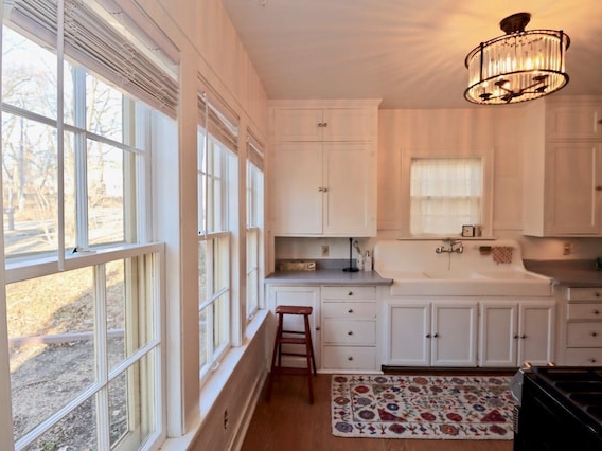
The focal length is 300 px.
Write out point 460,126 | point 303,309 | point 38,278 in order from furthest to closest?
point 460,126 > point 303,309 > point 38,278

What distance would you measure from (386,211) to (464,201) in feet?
2.91

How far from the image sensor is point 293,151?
123 inches

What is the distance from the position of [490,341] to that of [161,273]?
2.98 meters

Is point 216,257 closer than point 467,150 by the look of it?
Yes

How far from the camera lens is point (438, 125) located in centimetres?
333

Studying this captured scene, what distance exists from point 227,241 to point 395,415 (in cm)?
180

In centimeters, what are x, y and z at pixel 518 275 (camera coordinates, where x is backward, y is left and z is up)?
(-307, -228, -53)

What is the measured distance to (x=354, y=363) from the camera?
2.87m

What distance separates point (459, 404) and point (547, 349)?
116 cm

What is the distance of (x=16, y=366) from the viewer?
68cm

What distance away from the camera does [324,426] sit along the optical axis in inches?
84.7

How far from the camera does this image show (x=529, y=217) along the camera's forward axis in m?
3.19

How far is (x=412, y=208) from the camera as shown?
3.41 metres

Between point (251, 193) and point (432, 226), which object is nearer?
point (251, 193)

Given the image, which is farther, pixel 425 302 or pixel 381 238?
pixel 381 238

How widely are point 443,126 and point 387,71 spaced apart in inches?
49.4

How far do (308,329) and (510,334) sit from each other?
1.92m

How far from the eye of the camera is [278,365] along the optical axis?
2.78 metres

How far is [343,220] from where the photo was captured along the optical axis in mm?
3124

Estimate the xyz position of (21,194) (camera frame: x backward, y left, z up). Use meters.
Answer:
(-0.69, 0.62, 0.07)

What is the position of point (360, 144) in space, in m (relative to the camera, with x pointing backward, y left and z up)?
(-3.07, -0.62, 0.83)

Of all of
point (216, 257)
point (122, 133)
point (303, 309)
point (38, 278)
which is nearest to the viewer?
point (38, 278)
